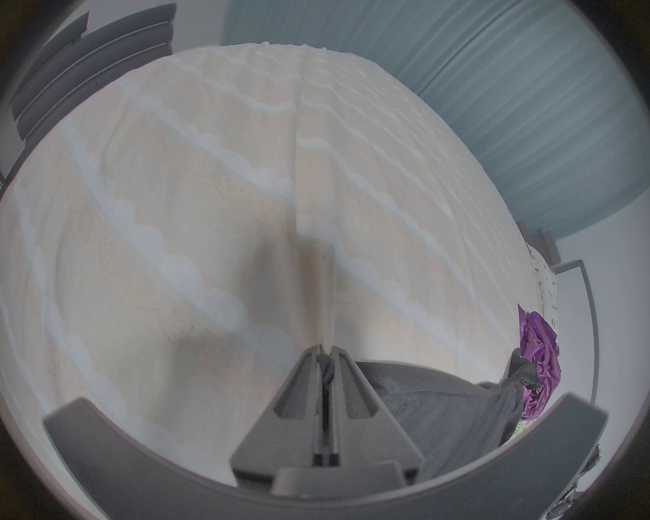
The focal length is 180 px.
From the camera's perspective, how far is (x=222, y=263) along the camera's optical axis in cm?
7.8

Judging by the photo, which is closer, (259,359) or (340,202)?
(259,359)

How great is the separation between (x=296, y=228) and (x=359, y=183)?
72mm

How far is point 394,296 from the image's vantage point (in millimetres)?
115

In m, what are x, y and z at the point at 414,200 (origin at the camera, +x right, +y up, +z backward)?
(0.094, 0.061, -0.166)

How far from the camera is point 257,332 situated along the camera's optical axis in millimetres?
75

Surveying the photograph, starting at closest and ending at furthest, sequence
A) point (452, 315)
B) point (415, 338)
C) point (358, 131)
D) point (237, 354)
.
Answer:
point (237, 354)
point (415, 338)
point (452, 315)
point (358, 131)

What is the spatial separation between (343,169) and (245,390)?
0.519 feet

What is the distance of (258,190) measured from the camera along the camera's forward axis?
100mm

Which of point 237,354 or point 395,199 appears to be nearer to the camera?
point 237,354

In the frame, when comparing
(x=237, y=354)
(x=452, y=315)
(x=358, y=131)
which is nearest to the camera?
(x=237, y=354)

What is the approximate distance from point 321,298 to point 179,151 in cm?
13.5

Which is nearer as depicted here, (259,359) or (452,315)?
(259,359)

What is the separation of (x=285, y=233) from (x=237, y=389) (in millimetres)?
82

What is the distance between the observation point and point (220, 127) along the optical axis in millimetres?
104

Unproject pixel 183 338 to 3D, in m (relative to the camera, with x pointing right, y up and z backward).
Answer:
(-0.062, -0.035, -0.062)

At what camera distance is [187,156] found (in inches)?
3.41

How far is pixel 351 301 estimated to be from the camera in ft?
0.330

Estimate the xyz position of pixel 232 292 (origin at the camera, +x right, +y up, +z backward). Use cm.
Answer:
(-4.3, -1.5, -7.6)

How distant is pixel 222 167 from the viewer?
0.095 meters

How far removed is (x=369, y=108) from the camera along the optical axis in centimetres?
21.3

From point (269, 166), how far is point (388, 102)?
0.358 m
